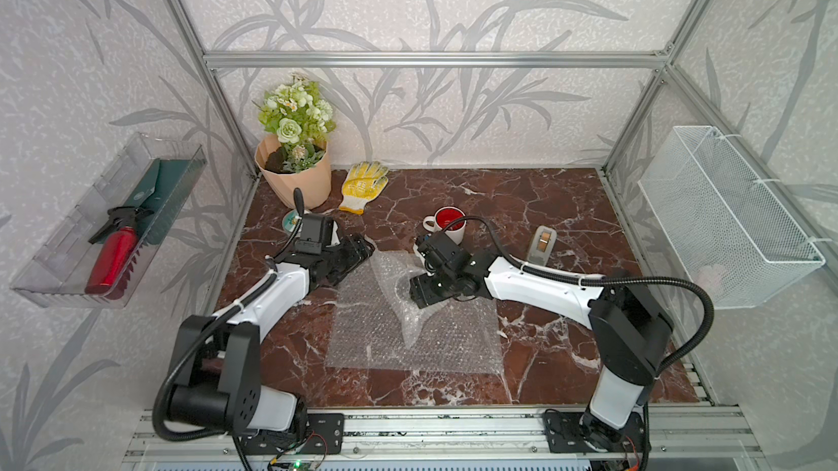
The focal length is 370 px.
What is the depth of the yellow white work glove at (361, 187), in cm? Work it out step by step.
Edges: (343, 181), (379, 193)
True size ≈ 12.5 cm
Size in pixels = sqrt((379 - 343)^2 + (193 - 181)^2) = 38 px
Distance = focal length * true size / size in pixels = 370 * 12.5 / 38 = 121.7 cm
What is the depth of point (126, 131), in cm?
73.9
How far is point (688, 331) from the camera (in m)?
0.93
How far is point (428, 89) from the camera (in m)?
1.06
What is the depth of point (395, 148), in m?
1.22
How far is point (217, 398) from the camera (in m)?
0.43
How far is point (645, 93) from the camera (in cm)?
103.9
